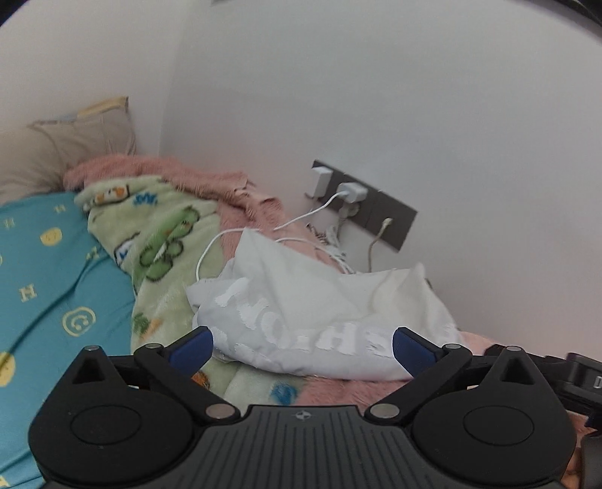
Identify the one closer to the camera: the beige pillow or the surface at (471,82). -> the surface at (471,82)
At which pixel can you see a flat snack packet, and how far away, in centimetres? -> not in frame
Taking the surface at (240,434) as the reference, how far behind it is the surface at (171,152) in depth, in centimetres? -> 105.1 cm
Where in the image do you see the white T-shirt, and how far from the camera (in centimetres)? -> (312,320), 29.4 cm
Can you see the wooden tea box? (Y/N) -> N
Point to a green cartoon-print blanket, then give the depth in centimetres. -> (166,241), 46.8 cm
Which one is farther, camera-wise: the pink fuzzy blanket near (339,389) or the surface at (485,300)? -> the surface at (485,300)
